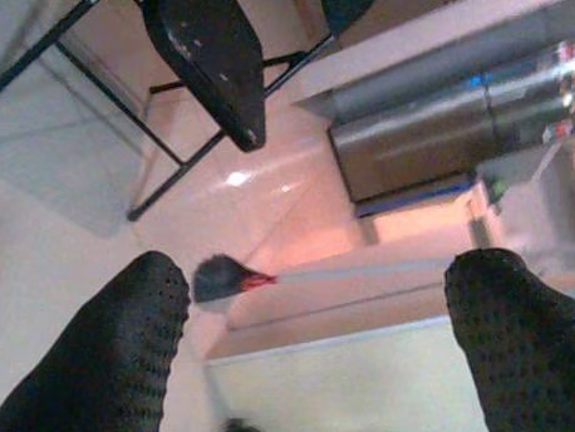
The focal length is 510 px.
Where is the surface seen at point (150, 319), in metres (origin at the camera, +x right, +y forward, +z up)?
(-0.023, 0.083, -0.017)

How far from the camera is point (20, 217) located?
85.3 cm

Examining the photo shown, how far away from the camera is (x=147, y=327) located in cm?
8.1

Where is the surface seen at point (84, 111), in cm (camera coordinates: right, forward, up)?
(-41.7, 105.1, 21.5)

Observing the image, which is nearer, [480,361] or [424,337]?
[480,361]

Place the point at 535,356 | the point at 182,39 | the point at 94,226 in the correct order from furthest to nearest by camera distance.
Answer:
the point at 94,226 > the point at 182,39 > the point at 535,356

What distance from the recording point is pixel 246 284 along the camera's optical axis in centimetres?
128.5

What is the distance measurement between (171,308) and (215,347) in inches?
46.82

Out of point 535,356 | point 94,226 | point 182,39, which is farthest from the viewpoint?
point 94,226

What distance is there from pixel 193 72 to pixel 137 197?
16.18 inches

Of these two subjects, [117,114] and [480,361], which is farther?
[117,114]

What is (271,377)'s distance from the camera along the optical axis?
1.16 metres

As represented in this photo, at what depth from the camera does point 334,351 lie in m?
1.10

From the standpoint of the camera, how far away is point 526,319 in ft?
0.25

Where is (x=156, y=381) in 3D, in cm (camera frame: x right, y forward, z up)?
(-2.2, 8.4, -2.8)

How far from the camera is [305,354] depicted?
112.2 centimetres

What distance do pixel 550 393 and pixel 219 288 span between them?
1198mm

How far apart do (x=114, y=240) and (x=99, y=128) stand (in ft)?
0.80

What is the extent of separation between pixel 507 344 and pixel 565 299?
1.1cm

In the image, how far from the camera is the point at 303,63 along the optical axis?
1102mm

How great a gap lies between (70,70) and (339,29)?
21.96 inches

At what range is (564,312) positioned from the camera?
7.3 centimetres
